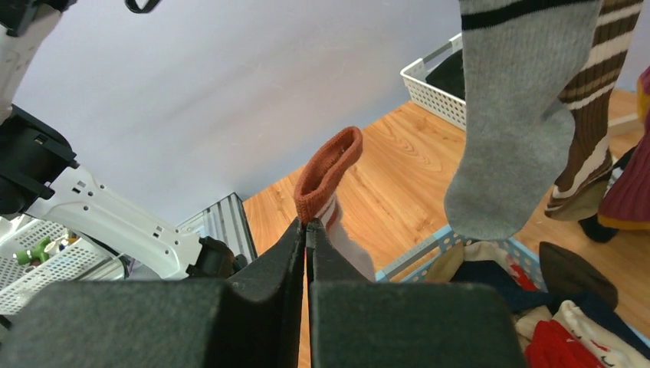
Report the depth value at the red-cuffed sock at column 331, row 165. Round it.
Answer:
I'd say 15 centimetres.
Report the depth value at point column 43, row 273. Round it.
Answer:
I'd say 76 centimetres.
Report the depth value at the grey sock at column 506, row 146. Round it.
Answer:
I'd say 27 centimetres.
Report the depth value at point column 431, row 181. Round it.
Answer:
I'd say 59 centimetres.
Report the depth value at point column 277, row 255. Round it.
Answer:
I'd say 10 centimetres.
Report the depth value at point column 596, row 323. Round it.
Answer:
I'd say 28 centimetres.
